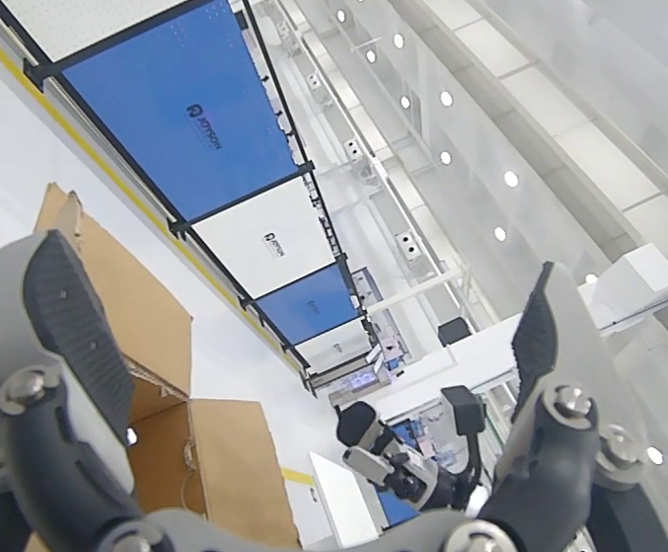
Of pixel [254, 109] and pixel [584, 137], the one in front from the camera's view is pixel [254, 109].
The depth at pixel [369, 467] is 0.56 m.
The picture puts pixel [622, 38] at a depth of 6.43 m.
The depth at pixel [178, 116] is 2.63 m.
